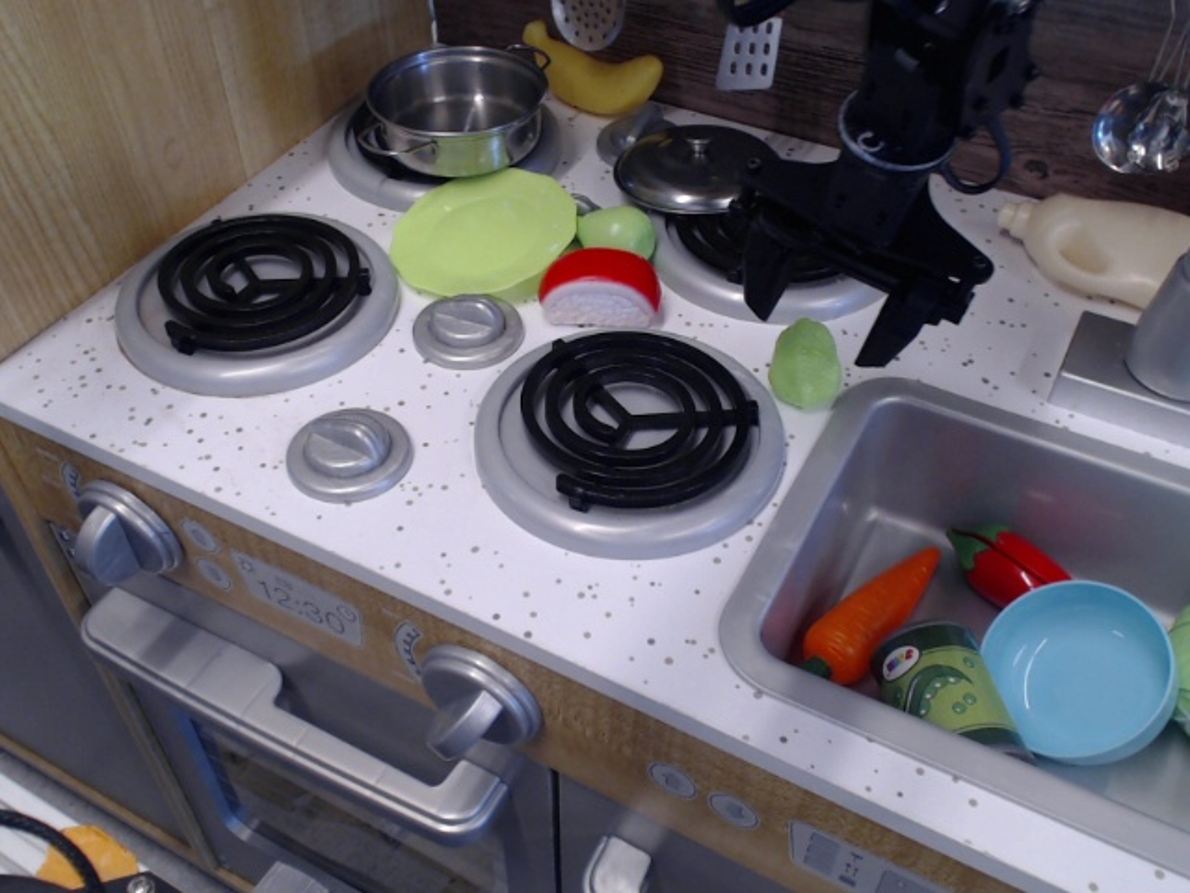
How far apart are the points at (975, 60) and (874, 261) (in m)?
0.112
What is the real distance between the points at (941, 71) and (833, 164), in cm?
8.7
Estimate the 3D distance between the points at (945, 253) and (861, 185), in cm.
4.5
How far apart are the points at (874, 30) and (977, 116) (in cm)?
4.3
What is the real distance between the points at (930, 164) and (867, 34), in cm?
4.7
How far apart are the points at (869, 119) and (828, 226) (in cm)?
5.0
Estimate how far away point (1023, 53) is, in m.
0.351
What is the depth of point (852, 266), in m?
0.442
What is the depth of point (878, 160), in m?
0.377
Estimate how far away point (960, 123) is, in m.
0.361
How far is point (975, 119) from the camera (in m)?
0.366
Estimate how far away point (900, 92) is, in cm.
36.3
